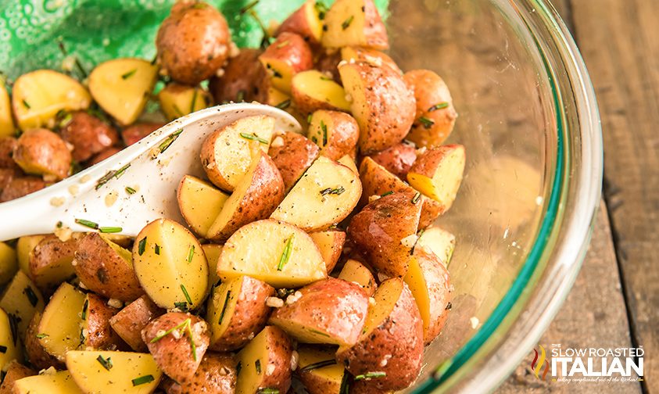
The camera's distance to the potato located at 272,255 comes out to 41 cm.
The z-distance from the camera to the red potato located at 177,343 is 38 cm.
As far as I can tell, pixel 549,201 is 42 cm from the camera.
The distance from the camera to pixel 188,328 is 39 cm.
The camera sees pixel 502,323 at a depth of 39 cm.
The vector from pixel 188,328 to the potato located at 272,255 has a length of 4 cm.
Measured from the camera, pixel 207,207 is 44 cm away.
